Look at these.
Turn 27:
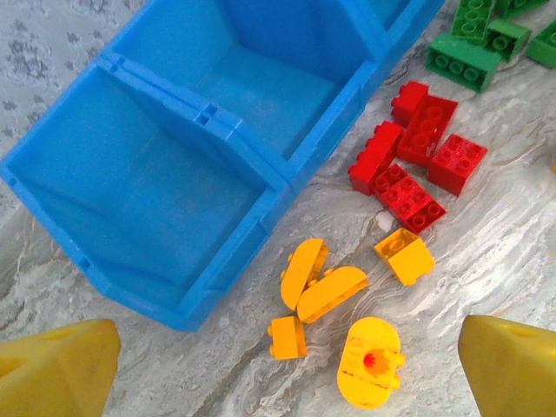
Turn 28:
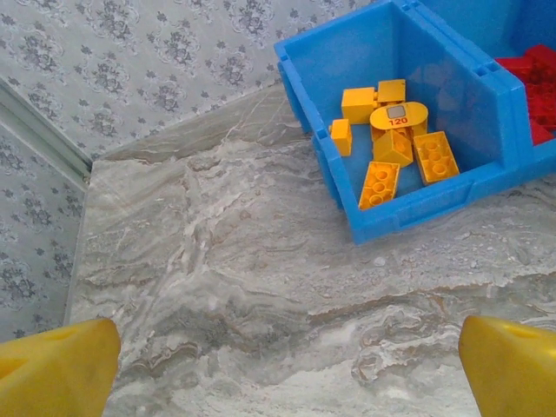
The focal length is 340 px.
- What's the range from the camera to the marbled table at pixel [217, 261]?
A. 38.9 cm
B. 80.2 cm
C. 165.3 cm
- A. 38.9 cm
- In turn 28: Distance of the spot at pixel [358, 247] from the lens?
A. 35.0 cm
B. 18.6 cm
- A. 35.0 cm
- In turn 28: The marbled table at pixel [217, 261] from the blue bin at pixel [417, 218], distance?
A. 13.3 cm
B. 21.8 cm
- B. 21.8 cm
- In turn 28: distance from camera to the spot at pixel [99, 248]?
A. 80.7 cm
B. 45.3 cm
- B. 45.3 cm
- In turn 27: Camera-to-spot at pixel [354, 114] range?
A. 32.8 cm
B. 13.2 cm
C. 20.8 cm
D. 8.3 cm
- A. 32.8 cm
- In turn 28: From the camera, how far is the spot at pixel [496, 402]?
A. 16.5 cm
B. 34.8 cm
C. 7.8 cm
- C. 7.8 cm
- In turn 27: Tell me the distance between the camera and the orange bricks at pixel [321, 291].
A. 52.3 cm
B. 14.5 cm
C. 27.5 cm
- C. 27.5 cm
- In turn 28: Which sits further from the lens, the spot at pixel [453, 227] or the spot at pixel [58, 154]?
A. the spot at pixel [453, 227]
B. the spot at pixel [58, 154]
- B. the spot at pixel [58, 154]
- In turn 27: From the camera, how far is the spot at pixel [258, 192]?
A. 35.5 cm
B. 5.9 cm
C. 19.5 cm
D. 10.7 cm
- A. 35.5 cm
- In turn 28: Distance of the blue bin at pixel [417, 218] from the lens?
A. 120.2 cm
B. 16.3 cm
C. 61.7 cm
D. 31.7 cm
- D. 31.7 cm
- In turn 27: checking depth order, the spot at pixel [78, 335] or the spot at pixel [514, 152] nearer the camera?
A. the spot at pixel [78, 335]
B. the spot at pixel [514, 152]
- A. the spot at pixel [78, 335]
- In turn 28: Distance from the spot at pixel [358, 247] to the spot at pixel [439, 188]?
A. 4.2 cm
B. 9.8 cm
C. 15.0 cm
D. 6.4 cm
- B. 9.8 cm
